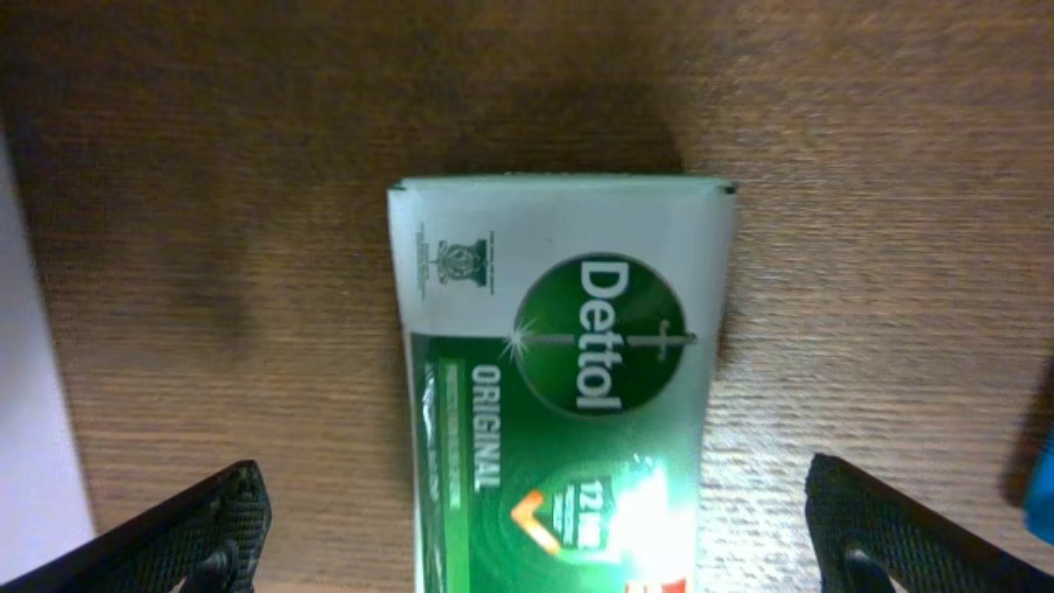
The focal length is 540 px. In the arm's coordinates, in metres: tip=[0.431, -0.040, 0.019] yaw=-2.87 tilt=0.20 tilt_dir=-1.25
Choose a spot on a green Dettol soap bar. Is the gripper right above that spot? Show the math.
Green Dettol soap bar: at (562, 266)
Where the gripper would land: (521, 488)
Error right in the picture ≈ 0.007 m
Error up in the picture ≈ 0.041 m
Picture right, in the arm's axes = (cos(yaw), sin(yaw)) = (cos(-2.87), sin(-2.87)) = (-0.963, -0.268)
Picture up, in the arm's axes = (-sin(yaw), cos(yaw)) = (0.268, -0.963)
Move = error right * picture right + error up * picture up = 0.007 * (-0.963, -0.268) + 0.041 * (0.268, -0.963) = (0.004, -0.041) m
Target = tip + move = (0.431, -0.040) + (0.004, -0.041) = (0.435, -0.081) m
Length of the move = sqrt(0.004^2 + (-0.041)^2) = 0.041 m
Lined up (within 0.02 m)? 0.041 >= 0.02, so no
